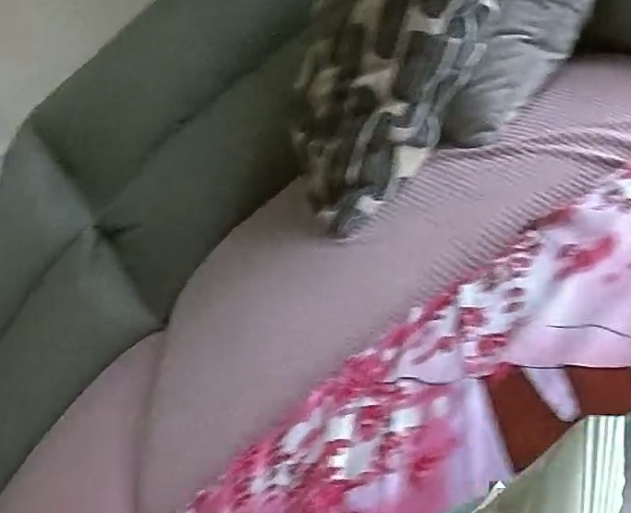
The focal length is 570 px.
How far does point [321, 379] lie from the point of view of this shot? The camera is 44.5 centimetres from point [321, 379].
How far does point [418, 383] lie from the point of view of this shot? The camera is 35.4 centimetres from point [418, 383].
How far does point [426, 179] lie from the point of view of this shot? The camera is 54.7 centimetres from point [426, 179].
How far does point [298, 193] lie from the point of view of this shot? The camera is 80.4 centimetres from point [298, 193].
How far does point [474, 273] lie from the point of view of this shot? The camera is 41.3 centimetres from point [474, 273].
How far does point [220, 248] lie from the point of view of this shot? The camera is 93.4 centimetres from point [220, 248].
